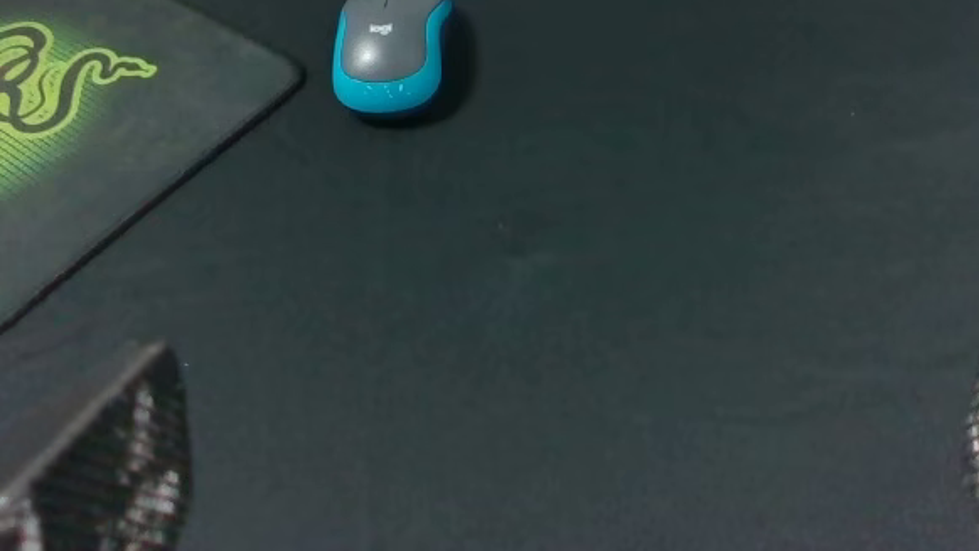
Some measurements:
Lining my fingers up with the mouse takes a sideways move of 0.07m to the left.
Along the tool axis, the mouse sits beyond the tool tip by 0.38m.
